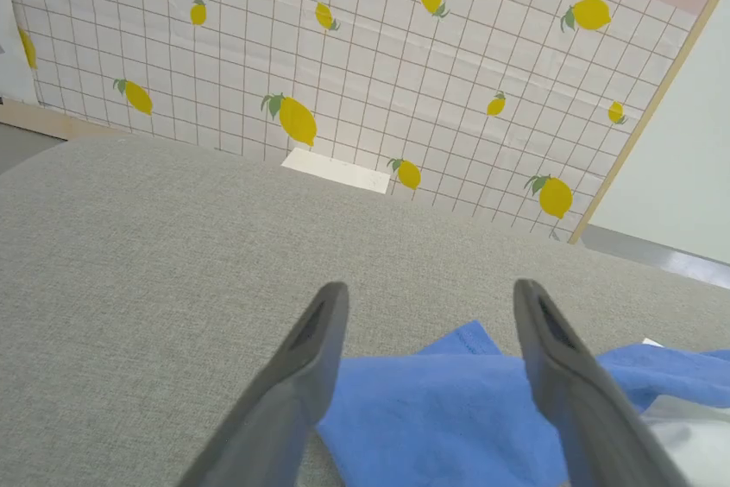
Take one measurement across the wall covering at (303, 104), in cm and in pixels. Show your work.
Physical span ~ 126.4 cm
Opposite edges: (45, 104), (646, 104)
Apparent span = 646 - 45 = 601 px
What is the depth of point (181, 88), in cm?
85.4
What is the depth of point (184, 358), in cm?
22.7
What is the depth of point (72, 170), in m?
0.34
